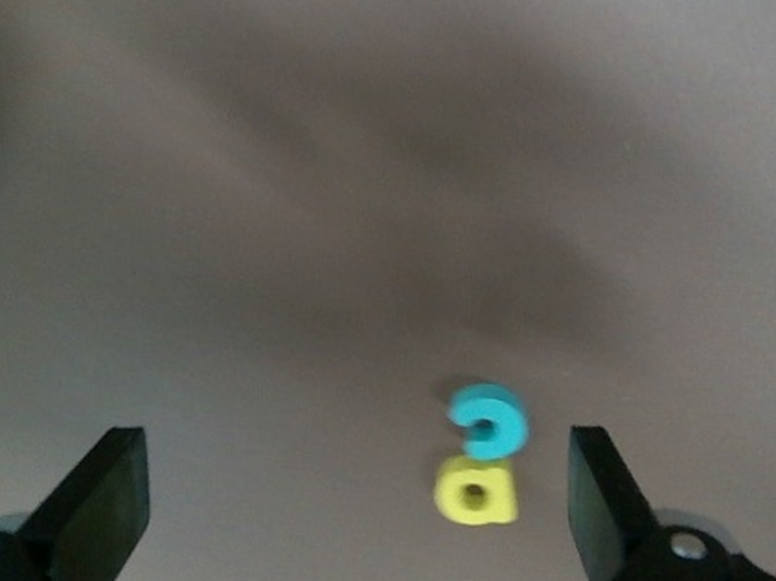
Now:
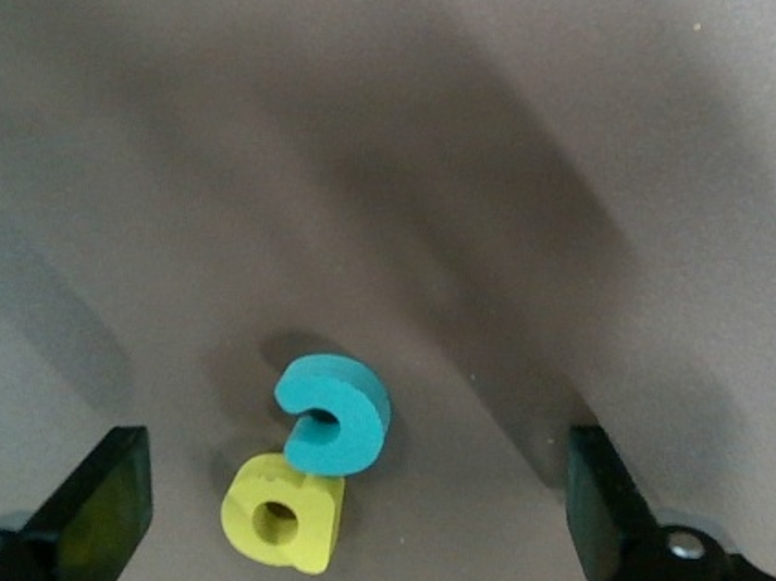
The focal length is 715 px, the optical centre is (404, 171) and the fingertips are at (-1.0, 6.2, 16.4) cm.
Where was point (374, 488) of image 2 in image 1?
[529, 461]
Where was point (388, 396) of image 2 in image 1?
[520, 401]
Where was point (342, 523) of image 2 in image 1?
[518, 487]
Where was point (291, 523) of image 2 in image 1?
[484, 495]
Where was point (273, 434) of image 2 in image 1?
[455, 441]
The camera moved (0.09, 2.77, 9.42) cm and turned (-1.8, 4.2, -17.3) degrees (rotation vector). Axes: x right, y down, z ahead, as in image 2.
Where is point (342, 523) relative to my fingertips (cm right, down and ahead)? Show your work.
In image 1: (518, 487)
Lens distortion: small
Without the rotation = (518, 487) rotated by (1.8, -4.2, 17.3) degrees = (371, 471)
Parallax in y = 471 - 523 = -52 px
Pixels from centre = 471 - 171 = 300 px
Depth = (focal length · move down - pixels from centre · move ahead) / parallax = (715 · 2.77 - 300 · 9.42) / (-52) = (1980.55 - 2826) / (-52) = -845.45 / (-52) = 16.3 cm
Right of the camera = (x - centre x) · depth / focal length = (342 - 404) · 16.3 / 715 = -1.4 cm
Down from the camera = (y - centre y) · depth / focal length = (523 - 171) · 16.3 / 715 = 8.0 cm
Offset = (right, down, depth) - fingertips = (-1.4, 8.0, 16.3) - (-1.0, 6.2, 16.4) = (-0.4, 1.8, -0.1) cm
Is that point where the fingertips would close? no
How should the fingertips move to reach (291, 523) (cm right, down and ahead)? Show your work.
In image 1: (484, 495)
Lens distortion: small
Without the rotation = (484, 495) rotated by (1.8, -4.2, 17.3) degrees = (336, 470)
Parallax in y = 470 - 523 = -53 px
Pixels from centre = 470 - 171 = 299 px
Depth = (focal length · move down - pixels from centre · move ahead) / parallax = (715 · 2.77 - 299 · 9.42) / (-53) = (1980.55 - 2816.58) / (-53) = -836.03 / (-53) = 15.8 cm
Right of the camera = (x - centre x) · depth / focal length = (291 - 404) · 15.8 / 715 = -2.5 cm
Down from the camera = (y - centre y) · depth / focal length = (523 - 171) · 15.8 / 715 = 7.8 cm
Offset = (right, down, depth) - fingertips = (-2.5, 7.8, 15.8) - (-1.0, 6.2, 16.4) = (-1.5, 1.6, -0.6) cm
Is that point where the fingertips would close? maybe
